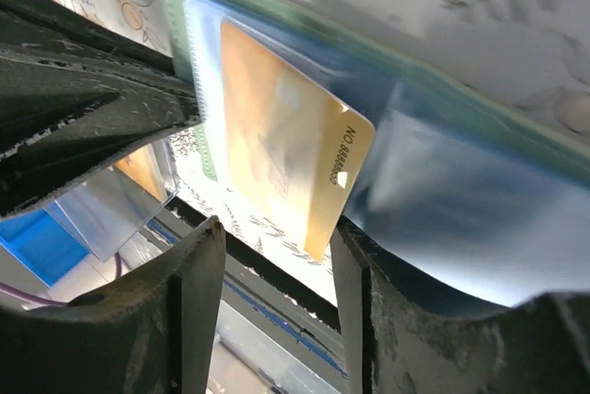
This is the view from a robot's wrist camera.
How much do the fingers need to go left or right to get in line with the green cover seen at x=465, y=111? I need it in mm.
42 millimetres right
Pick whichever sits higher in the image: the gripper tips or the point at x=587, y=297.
the gripper tips
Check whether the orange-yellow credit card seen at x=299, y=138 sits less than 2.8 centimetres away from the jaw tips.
no
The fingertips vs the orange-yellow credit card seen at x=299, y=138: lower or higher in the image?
lower
